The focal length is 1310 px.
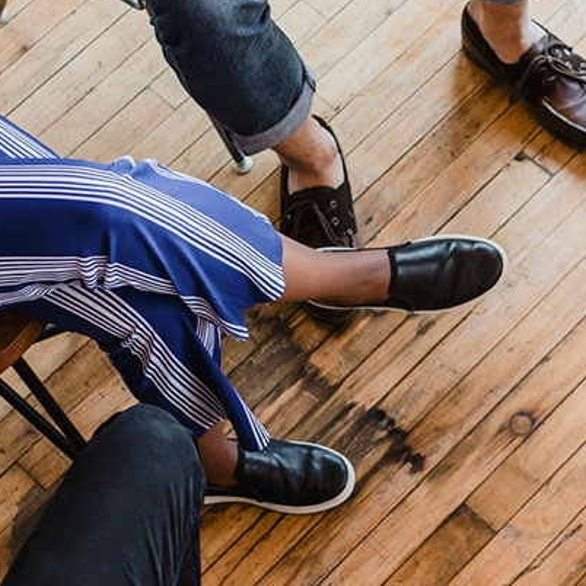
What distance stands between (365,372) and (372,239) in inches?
10.4

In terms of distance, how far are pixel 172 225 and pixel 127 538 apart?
1.53 feet

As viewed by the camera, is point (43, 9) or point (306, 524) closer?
point (306, 524)

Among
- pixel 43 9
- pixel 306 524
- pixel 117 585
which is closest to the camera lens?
pixel 117 585

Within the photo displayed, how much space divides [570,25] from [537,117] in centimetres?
22

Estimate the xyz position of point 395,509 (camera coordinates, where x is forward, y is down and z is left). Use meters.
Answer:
(2.16, 0.36, -0.17)

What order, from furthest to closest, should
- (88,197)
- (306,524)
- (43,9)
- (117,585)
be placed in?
(43,9) → (306,524) → (88,197) → (117,585)

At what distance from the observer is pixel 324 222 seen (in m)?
2.33

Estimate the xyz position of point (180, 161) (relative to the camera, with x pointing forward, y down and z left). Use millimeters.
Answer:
(2513, -253, 216)

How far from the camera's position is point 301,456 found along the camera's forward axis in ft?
7.01

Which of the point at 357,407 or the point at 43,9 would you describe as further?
the point at 43,9

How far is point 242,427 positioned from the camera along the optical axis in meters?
1.95

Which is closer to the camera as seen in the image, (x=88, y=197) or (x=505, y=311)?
(x=88, y=197)

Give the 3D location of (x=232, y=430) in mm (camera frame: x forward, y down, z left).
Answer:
(2142, 225, 98)

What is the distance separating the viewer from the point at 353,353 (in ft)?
7.57

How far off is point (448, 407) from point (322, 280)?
34cm

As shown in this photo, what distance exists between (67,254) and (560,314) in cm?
96

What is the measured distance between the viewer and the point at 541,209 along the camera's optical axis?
238cm

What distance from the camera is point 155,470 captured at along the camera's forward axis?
4.96 feet

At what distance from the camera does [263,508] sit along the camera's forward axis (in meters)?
2.19

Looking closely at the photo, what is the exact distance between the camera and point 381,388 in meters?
2.27

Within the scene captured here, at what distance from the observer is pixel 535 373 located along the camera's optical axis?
2.23m

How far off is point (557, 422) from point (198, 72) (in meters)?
0.83
